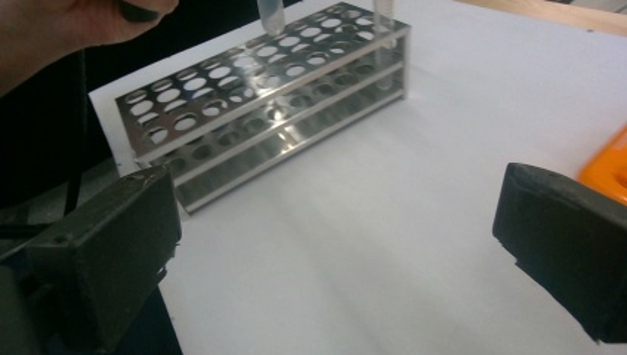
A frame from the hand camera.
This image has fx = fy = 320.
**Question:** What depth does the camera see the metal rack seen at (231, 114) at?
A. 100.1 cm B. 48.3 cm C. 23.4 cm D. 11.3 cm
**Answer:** C

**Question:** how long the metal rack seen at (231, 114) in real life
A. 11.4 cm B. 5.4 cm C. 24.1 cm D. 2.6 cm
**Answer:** C

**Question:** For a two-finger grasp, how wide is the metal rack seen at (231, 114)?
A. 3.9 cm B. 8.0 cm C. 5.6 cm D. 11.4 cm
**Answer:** D

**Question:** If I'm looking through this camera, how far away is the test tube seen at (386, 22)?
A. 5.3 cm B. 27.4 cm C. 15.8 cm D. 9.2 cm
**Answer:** B

